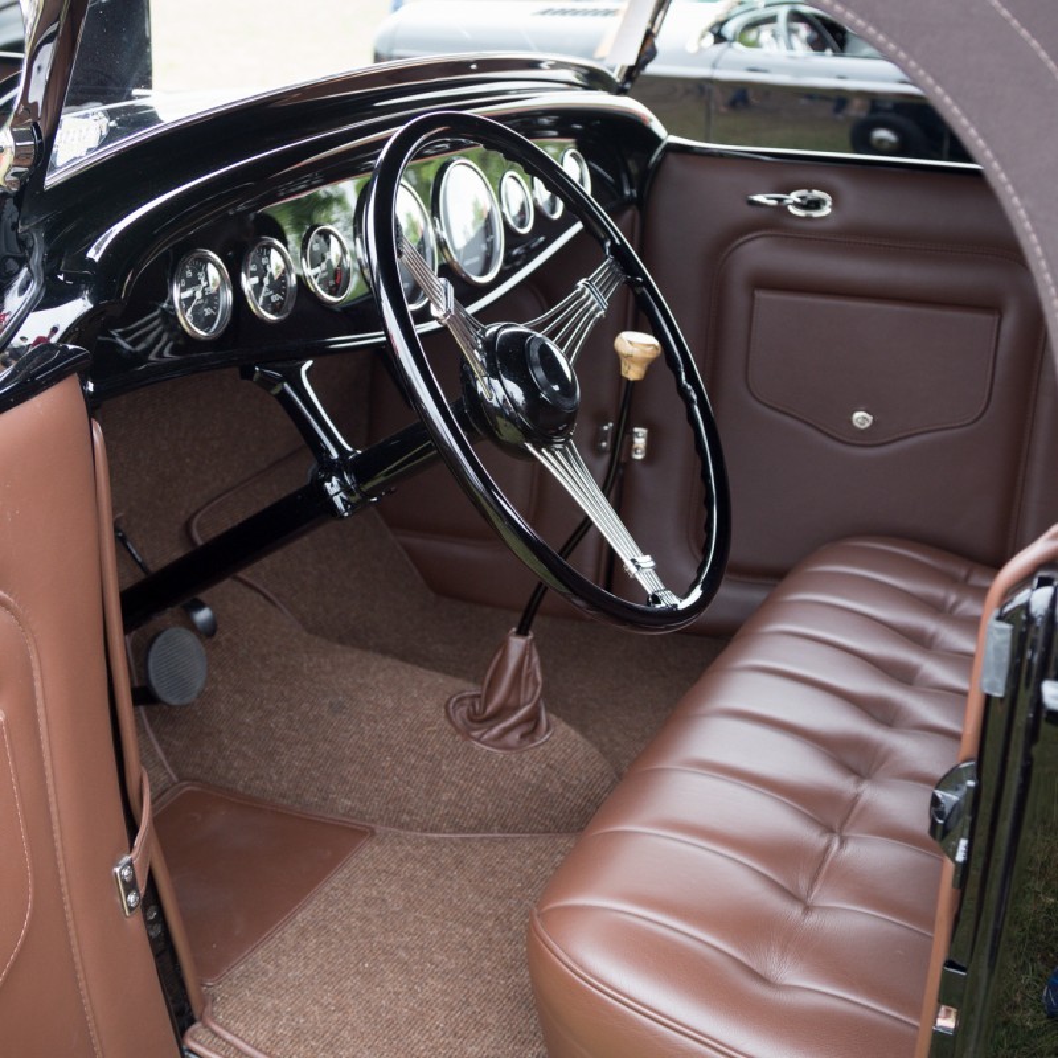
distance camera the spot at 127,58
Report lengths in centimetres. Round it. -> 158 centimetres from the camera.
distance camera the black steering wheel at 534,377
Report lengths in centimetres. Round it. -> 141 centimetres from the camera.
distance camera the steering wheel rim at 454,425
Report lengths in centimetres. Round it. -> 135 centimetres from the camera.
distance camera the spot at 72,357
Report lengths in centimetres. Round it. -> 132 centimetres from the camera.
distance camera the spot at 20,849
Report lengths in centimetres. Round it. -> 131 centimetres from the camera.
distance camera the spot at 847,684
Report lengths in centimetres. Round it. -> 161 centimetres from the camera.
